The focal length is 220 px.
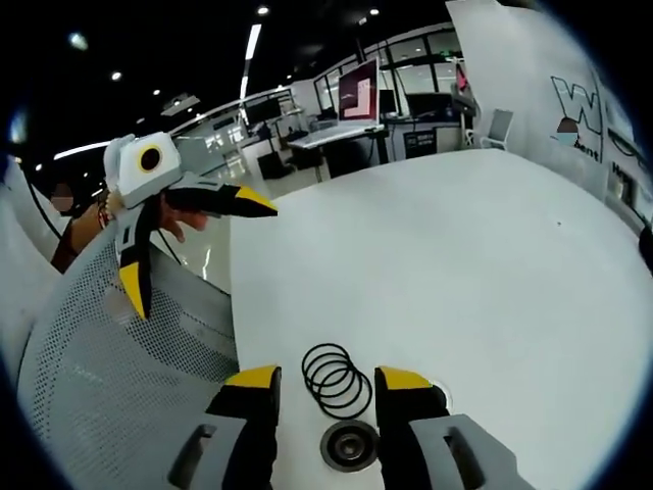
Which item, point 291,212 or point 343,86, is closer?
point 291,212

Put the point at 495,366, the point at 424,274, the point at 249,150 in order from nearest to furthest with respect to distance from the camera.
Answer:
the point at 495,366 → the point at 424,274 → the point at 249,150

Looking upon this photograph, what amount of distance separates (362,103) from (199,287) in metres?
0.677

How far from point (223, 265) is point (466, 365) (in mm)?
1895

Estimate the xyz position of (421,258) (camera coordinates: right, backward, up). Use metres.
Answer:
(0.119, -0.257, 0.002)

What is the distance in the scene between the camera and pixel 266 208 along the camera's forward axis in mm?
205

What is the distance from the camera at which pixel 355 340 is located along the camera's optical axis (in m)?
0.192

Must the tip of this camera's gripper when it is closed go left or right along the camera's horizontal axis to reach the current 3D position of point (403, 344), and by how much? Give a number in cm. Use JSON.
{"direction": "right", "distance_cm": 6.4}

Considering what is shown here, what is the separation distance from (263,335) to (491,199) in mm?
478

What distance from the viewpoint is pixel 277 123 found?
2.955 m

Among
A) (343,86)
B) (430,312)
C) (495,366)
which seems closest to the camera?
(495,366)

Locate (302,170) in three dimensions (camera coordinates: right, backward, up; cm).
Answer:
(-41.3, -316.6, 140.5)

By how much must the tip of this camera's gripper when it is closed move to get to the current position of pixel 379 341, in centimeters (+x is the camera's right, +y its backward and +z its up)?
(4.2, -6.1, -1.3)

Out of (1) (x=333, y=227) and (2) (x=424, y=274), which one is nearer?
(2) (x=424, y=274)

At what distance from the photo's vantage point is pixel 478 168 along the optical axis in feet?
1.599

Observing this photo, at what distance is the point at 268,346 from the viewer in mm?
202

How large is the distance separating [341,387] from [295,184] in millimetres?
2931

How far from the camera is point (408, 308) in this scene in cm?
20.6

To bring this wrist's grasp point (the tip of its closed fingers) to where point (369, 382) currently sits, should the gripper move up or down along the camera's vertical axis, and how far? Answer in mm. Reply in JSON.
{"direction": "down", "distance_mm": 40}

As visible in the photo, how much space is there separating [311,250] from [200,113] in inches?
192.07

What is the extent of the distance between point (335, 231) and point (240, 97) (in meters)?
4.742

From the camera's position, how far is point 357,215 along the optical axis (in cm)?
36.9

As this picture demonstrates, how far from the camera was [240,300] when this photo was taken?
0.854 feet

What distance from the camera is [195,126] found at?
3206mm

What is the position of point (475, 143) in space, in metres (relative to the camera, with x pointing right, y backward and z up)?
(1.455, -1.527, 1.157)

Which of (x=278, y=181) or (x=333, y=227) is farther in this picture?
(x=278, y=181)

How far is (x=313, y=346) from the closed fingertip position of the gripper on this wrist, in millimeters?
75
